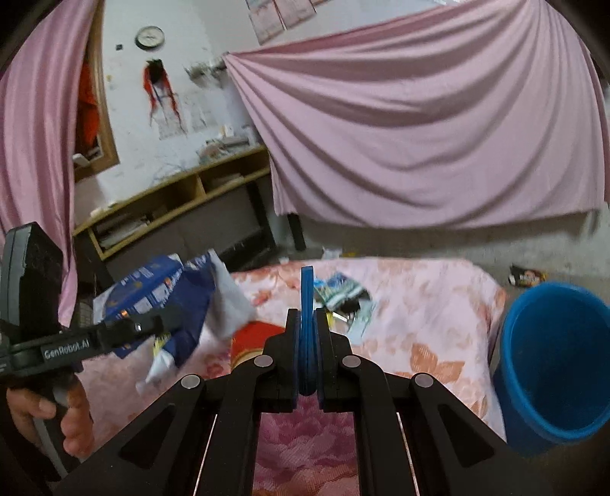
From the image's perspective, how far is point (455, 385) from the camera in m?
0.143

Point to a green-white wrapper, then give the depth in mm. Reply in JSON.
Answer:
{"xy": [339, 292], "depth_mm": 280}

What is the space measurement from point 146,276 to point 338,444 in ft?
1.233

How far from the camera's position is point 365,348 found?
0.224 m

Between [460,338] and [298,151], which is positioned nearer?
[460,338]

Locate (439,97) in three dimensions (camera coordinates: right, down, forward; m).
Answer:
(0.533, -0.607, 0.640)

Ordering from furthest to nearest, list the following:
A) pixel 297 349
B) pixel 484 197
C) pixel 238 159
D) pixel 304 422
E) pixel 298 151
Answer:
pixel 238 159
pixel 298 151
pixel 484 197
pixel 304 422
pixel 297 349

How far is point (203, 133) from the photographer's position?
1210mm

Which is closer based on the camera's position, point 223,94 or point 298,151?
point 298,151

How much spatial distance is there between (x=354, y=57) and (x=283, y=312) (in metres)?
1.030

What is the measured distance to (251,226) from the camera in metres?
1.605

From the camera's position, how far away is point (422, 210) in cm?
89.5

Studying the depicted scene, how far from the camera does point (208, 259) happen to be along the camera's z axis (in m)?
0.200

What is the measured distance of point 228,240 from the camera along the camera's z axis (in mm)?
1469

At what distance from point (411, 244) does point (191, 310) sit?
45.41 inches

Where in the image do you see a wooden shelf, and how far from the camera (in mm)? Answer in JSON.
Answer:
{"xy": [178, 198], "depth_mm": 1026}

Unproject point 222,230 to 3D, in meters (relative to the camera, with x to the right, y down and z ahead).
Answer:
(-0.505, -0.150, 1.425)

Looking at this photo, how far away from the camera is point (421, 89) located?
0.665m

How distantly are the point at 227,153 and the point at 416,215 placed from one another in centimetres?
95.8

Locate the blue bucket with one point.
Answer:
[549, 366]

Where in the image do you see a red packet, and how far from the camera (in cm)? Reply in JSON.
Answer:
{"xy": [251, 339], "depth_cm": 21.5}
